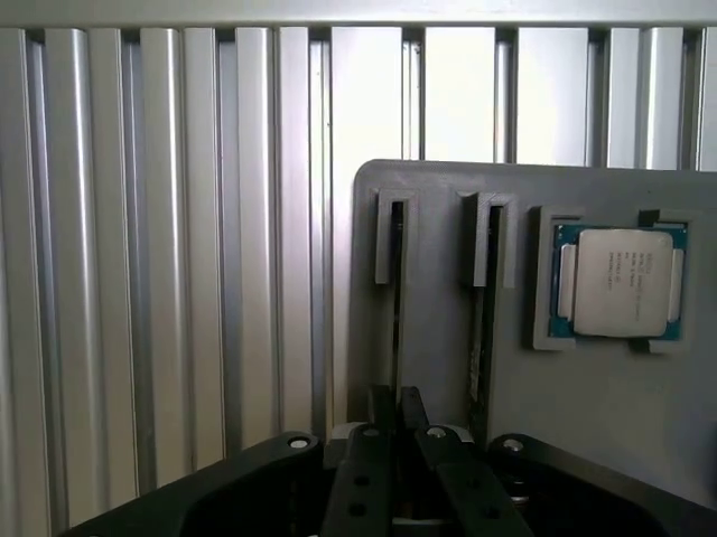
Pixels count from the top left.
<question>What's the depth of the spot at column 561, row 429 in this frame in inches?</question>
<answer>7 in</answer>
<question>Depth reading at the spot at column 636, row 64 in inches?</question>
<answer>7 in</answer>
<question>Does the spot at column 117, row 93 fall at a range of less than 13 in from the camera?</question>
<answer>yes</answer>
<question>In this picture, how far from the camera is the spot at column 42, row 162 in inches?</question>
<answer>7 in</answer>
<question>From the camera's point of view, is the spot at column 627, row 195 more than 3.9 in away?</question>
<answer>yes</answer>
<question>Let me know the depth of the spot at column 355, row 350. (Unit: inches)</question>
<answer>7 in</answer>
<question>At what distance from the camera does the spot at column 306, row 395 appear in inches?</question>
<answer>8 in</answer>
<question>How far does the spot at column 627, row 195 sit from the spot at column 42, row 162 in inches?</question>
<answer>10 in</answer>
